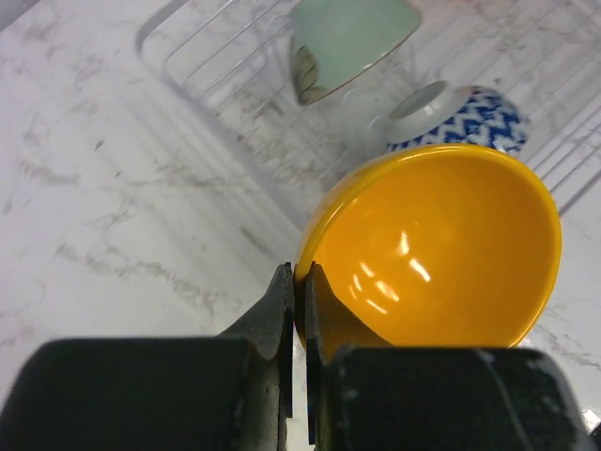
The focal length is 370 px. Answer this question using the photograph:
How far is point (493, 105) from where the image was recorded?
0.25 metres

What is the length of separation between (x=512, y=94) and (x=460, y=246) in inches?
11.29

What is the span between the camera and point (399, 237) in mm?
177

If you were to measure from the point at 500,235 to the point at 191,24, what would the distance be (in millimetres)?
380

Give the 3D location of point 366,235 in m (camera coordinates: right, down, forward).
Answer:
(0.028, 0.004, 0.173)

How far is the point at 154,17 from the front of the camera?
1.289 ft

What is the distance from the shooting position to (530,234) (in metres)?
0.15

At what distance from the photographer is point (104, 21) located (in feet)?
1.29

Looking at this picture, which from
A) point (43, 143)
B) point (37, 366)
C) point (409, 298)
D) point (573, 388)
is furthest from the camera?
point (43, 143)

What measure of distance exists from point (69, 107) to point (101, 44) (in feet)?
0.25

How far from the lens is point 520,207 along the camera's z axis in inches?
5.93

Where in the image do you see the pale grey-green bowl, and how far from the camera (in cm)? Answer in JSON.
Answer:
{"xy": [352, 38], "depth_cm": 26.2}

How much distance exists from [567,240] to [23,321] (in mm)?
540

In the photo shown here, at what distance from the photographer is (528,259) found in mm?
158

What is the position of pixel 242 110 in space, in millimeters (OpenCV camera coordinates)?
(-65, -120, 379)

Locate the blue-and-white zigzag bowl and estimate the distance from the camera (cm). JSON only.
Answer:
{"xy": [470, 116], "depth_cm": 24.4}

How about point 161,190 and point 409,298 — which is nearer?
point 409,298

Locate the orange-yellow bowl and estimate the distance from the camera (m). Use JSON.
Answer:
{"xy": [441, 243], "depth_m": 0.177}

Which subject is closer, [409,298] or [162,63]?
[409,298]

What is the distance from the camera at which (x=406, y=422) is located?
0.03 m
